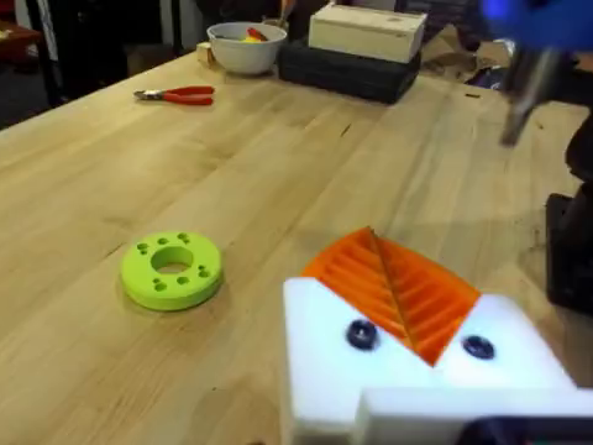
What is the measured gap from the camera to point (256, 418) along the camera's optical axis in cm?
30.1

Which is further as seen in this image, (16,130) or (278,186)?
(16,130)

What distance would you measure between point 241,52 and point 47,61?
2190 mm

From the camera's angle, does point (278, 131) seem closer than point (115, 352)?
No

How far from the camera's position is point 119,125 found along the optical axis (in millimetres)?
652

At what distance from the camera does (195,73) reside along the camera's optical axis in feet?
2.825

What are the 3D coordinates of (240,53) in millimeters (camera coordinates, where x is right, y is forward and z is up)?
(-102, 812, 305)

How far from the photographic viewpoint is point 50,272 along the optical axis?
1.290ft

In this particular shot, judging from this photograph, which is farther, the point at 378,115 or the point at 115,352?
the point at 378,115

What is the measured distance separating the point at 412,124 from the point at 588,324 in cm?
41.4

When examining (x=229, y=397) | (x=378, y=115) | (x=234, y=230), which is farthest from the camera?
(x=378, y=115)

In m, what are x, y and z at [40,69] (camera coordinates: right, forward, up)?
(-2.045, 3.455, 1.219)

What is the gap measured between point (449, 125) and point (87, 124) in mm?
560

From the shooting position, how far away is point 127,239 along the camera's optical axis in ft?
1.446

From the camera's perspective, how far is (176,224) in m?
0.467

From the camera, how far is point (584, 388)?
0.350m

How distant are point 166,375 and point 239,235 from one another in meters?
0.176

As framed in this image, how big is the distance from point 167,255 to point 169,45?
2317mm

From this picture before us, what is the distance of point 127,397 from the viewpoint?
303 millimetres

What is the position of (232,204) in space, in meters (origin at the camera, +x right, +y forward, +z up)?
(-0.072, 0.506, 0.020)

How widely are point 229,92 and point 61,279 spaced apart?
1.651ft

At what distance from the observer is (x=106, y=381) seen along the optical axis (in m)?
0.311

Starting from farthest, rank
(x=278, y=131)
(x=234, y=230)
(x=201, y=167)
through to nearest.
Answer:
(x=278, y=131)
(x=201, y=167)
(x=234, y=230)
